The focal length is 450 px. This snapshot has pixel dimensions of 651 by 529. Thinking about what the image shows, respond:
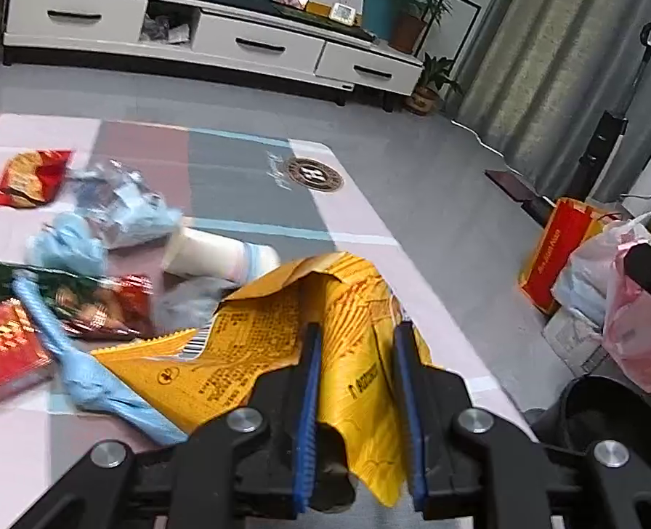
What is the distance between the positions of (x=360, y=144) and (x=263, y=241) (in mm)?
1491

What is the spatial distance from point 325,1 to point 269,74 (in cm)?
52.1

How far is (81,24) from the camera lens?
1399mm

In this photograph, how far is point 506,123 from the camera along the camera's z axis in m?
2.452

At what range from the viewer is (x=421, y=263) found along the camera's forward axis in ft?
4.304

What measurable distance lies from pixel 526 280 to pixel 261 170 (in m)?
1.111

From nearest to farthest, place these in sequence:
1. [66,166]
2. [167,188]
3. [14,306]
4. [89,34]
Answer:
[14,306] < [66,166] < [167,188] < [89,34]

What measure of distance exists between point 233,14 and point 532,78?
1.715 metres

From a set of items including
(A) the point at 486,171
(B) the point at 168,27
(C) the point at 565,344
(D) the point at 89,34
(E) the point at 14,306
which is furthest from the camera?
(A) the point at 486,171

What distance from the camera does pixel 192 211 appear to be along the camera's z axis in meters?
0.450

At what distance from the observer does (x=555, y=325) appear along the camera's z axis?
117.6 centimetres

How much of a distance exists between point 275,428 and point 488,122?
2845mm

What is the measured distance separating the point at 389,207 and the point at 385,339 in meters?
1.422

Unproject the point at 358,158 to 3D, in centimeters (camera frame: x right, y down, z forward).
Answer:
(13.0, -42.4, 174.3)

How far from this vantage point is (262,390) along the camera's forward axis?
3.69 inches

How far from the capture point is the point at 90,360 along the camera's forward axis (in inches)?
10.01

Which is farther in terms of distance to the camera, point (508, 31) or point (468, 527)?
point (508, 31)

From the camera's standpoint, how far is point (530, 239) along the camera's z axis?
173.4cm

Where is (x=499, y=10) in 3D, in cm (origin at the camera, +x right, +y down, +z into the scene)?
(108.2, -158.6, 232.3)

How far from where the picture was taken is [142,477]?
0.236ft

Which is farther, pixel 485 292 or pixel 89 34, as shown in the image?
pixel 89 34

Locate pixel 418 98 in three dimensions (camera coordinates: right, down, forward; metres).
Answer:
(0.546, -0.978, 2.471)

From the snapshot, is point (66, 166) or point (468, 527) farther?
point (66, 166)
